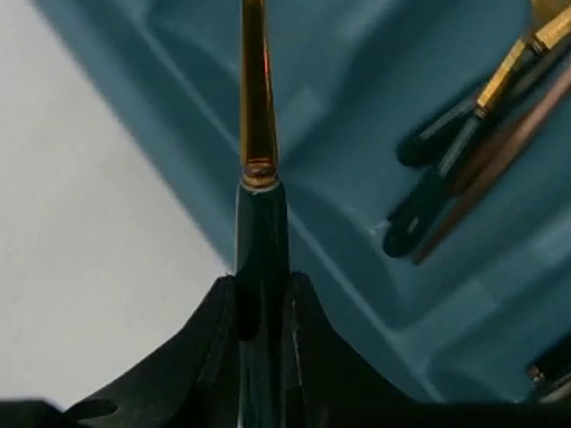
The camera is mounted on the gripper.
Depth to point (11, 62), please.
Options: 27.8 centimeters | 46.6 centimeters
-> 46.6 centimeters
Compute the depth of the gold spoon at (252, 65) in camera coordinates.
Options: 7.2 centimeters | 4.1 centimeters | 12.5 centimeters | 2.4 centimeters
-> 12.5 centimeters
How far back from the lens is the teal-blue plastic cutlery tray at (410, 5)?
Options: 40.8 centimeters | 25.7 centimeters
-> 25.7 centimeters
